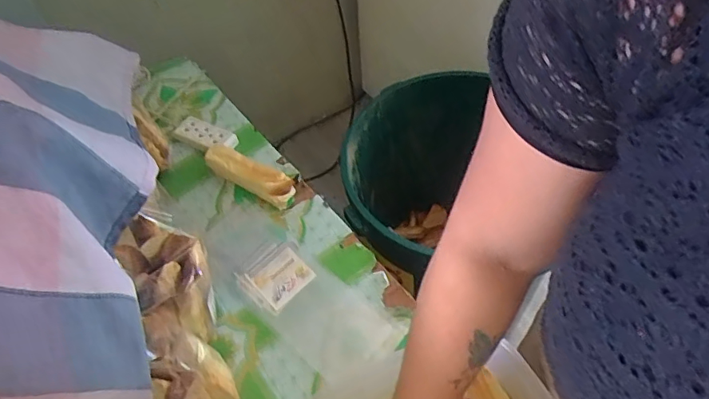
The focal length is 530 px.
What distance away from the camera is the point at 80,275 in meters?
0.41

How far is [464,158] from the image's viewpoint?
123.0 centimetres

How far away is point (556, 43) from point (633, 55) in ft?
0.13

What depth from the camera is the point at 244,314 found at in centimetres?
68.7

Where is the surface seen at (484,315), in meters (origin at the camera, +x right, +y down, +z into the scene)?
(0.091, 0.082, 0.374)

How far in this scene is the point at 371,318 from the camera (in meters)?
0.67

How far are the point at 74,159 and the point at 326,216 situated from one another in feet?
1.20

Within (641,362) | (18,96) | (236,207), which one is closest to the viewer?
(641,362)

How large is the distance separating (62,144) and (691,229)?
1.479ft

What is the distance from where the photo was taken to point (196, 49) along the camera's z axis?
1378 mm

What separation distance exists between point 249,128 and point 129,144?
31.9 cm

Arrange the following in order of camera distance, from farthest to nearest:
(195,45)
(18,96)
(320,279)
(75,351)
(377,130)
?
(195,45), (377,130), (320,279), (18,96), (75,351)

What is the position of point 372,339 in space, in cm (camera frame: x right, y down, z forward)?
(2.2, 17.2, 65.5)

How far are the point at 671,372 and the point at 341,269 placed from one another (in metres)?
0.55

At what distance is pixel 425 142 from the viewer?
114.6 centimetres

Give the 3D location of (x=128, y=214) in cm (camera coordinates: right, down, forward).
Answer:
(-22.2, 1.5, 52.3)

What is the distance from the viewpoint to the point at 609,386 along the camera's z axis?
205mm

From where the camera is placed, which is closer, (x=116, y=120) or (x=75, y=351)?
(x=75, y=351)

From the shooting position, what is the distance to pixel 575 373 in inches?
8.87

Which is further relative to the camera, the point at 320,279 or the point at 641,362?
the point at 320,279

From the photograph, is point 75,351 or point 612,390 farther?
point 75,351

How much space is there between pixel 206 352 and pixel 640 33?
1.643 feet

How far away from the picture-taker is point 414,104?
104.9 cm
